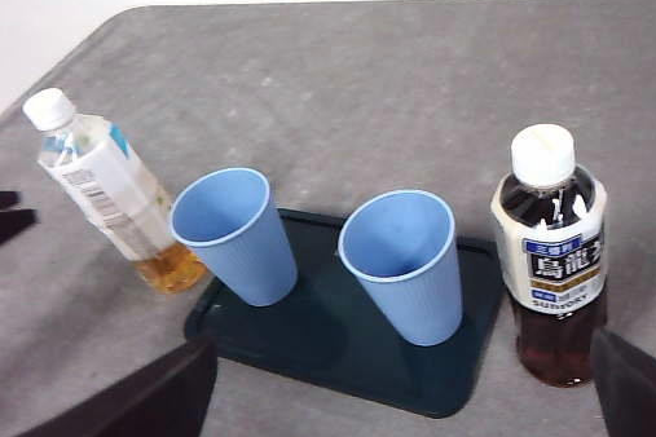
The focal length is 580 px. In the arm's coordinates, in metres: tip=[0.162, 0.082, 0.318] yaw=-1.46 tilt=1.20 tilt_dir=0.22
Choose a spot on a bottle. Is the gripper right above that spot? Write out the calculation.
Bottle: pixel (87, 154)
Going straight down, the gripper lands: below the picture
Error right in the picture ≈ -0.278 m
Error up in the picture ≈ 0.281 m
Picture right, in the arm's axes = (cos(yaw), sin(yaw)) = (cos(-1.46), sin(-1.46)) = (0.111, -0.994)
Picture up, in the arm's axes = (-sin(yaw), cos(yaw)) = (0.994, 0.111)
Move = error right × picture right + error up × picture up = -0.278 × (0.111, -0.994) + 0.281 × (0.994, 0.111) = (0.248, 0.308) m
Target = tip + move = (0.162, 0.082) + (0.248, 0.308) = (0.410, 0.390) m
Distance to move = √(0.248² + 0.308²) = 0.395 m
Lined up (within 0.02 m)? 0.395 ≥ 0.02, so no
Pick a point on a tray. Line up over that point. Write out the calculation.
Tray: pixel (325, 338)
Going straight down, the gripper lands: below the picture
Error right in the picture ≈ -0.146 m
Error up in the picture ≈ 0.209 m
Picture right, in the arm's axes = (cos(yaw), sin(yaw)) = (cos(-1.46), sin(-1.46)) = (0.111, -0.994)
Picture up, in the arm's axes = (-sin(yaw), cos(yaw)) = (0.994, 0.111)
Move = error right × picture right + error up × picture up = -0.146 × (0.111, -0.994) + 0.209 × (0.994, 0.111) = (0.192, 0.168) m
Target = tip + move = (0.162, 0.082) + (0.192, 0.168) = (0.354, 0.250) m
Distance to move = √(0.192² + 0.168²) = 0.255 m
Lined up before moving (within 0.02 m)? 0.255 ≥ 0.02, so no
